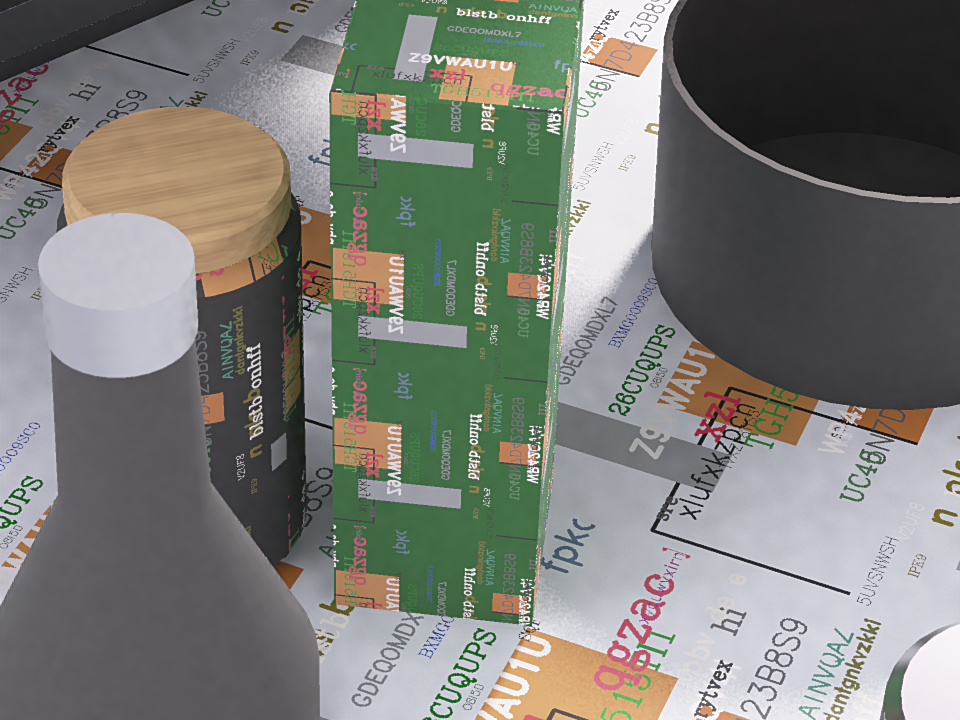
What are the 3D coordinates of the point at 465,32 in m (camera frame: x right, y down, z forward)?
(-0.004, -0.093, 0.739)

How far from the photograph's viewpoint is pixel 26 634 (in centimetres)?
55.2

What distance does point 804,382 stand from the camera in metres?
0.930

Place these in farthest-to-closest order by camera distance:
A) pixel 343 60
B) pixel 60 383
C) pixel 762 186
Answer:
1. pixel 762 186
2. pixel 343 60
3. pixel 60 383

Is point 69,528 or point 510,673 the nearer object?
point 69,528

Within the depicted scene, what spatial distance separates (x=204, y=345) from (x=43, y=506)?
0.133m

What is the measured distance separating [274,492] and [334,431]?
0.046m

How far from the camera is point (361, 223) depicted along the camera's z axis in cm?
74.5

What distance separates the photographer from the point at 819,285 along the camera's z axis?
0.899 metres

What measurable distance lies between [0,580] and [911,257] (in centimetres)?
32.3

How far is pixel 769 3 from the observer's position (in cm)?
99.9

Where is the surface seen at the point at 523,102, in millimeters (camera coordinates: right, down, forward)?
(12, -71, 714)

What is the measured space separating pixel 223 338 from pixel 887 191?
0.344m

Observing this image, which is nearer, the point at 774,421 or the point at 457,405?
the point at 457,405

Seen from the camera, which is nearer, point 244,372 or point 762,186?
point 244,372

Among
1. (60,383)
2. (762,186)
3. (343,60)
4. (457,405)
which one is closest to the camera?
(60,383)

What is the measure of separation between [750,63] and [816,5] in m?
0.034

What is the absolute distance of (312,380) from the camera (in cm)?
93.3

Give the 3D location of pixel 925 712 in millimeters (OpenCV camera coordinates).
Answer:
(116, 91, 677)

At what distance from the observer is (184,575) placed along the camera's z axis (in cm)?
54.0

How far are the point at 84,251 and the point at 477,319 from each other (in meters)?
0.268

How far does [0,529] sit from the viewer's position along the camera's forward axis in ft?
2.860

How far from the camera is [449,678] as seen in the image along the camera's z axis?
828 millimetres
